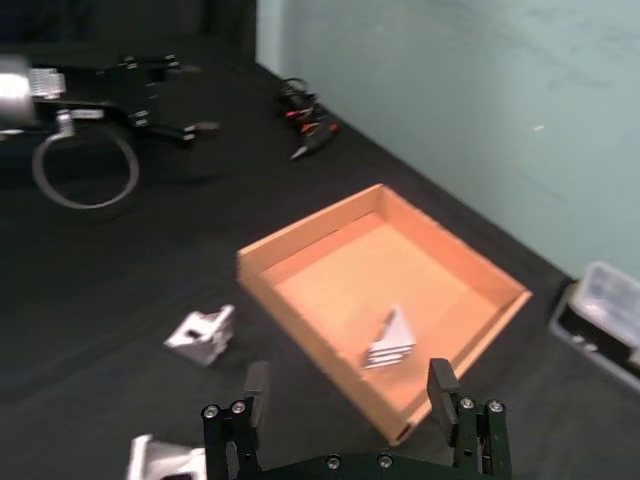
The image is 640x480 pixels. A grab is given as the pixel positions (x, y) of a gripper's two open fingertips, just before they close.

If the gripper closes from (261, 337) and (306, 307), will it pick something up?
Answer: Yes

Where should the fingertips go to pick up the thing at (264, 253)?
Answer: [[458, 350], [482, 364]]

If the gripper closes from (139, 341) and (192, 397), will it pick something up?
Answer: No

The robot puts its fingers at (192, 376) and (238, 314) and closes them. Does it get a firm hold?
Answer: Yes

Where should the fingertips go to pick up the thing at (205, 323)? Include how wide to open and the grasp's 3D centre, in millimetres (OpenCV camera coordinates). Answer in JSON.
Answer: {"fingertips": [[185, 313], [233, 366]], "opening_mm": 63, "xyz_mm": [-88, 78, 314]}

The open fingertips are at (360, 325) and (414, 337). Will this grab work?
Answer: Yes

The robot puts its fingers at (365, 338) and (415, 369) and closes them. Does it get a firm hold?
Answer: Yes

